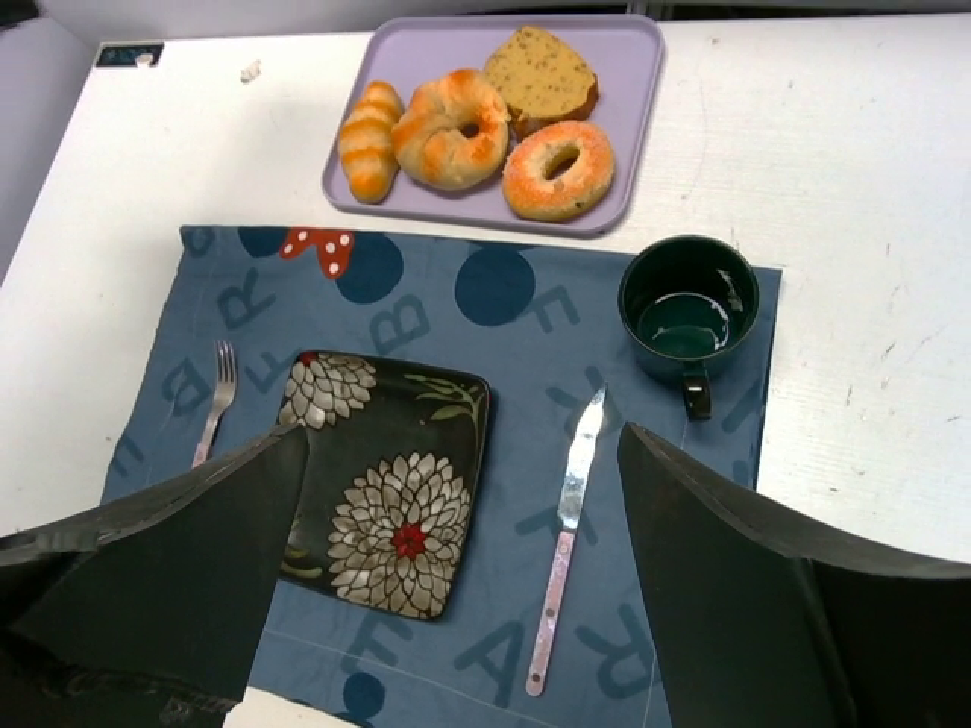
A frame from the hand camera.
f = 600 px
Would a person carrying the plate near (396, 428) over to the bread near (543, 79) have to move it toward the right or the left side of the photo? Right.
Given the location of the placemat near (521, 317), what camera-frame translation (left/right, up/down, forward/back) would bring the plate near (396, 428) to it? Right by 4.1 inches / up by 3.7 inches / forward by 0.1 inches.
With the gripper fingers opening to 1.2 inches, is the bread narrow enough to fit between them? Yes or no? No.
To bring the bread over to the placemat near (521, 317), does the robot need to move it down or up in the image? Down.
